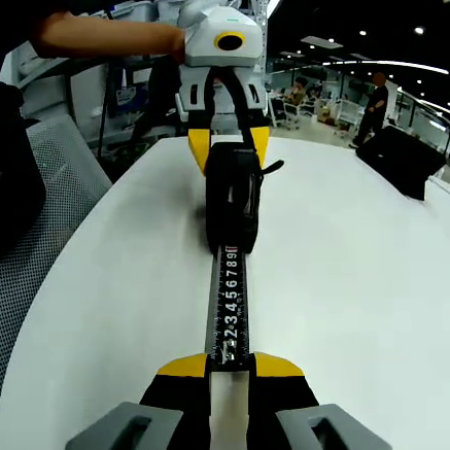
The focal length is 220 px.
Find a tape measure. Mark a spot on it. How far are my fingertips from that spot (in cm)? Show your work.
Where the fingertips would meet: at (237, 345), depth ≈ 12.5 cm
Tape measure: at (230, 352), depth ≈ 12.0 cm
Ahead = object depth - fingertip depth = 12.0 - 12.5 = -0.5 cm
Right of the fingertips ≈ -0.5 cm
Down from the fingertips ≈ 0.2 cm
Distance = √(ahead² + right² + down²) = √((-0.5)² + (-0.5)² + 0.2²) = 0.7 cm
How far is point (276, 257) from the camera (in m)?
0.199
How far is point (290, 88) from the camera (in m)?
4.043
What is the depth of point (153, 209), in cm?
25.4
